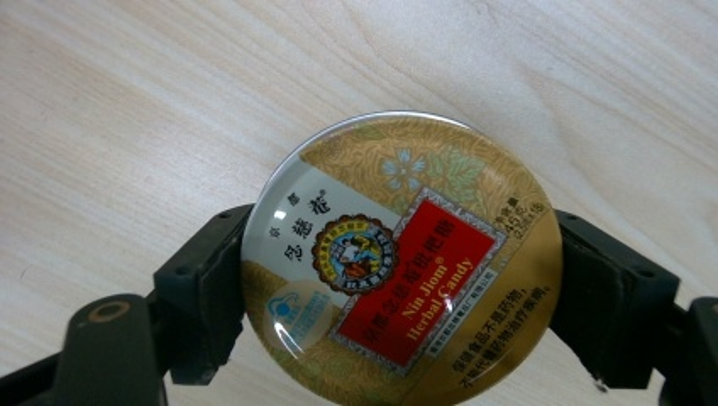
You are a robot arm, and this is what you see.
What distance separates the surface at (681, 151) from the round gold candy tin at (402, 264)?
12.1 centimeters.

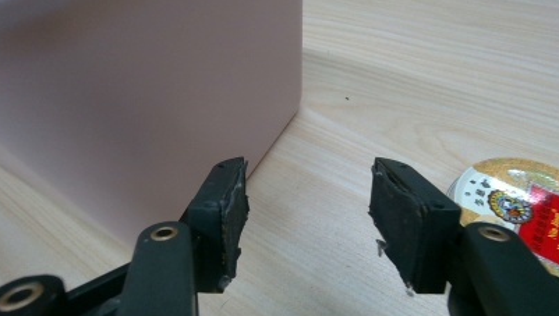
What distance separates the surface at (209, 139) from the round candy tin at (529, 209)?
14.2 centimeters.

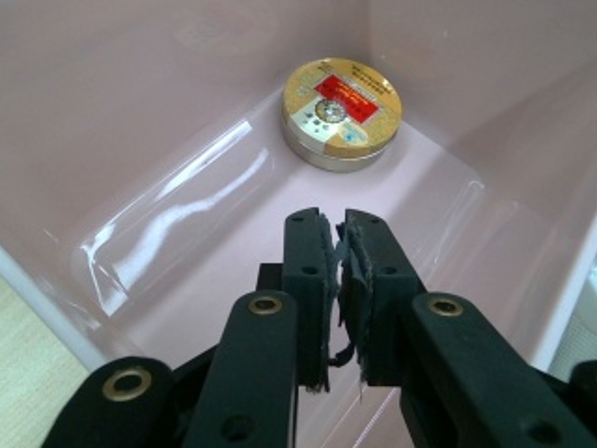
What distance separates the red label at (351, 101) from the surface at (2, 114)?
16.6 centimeters.

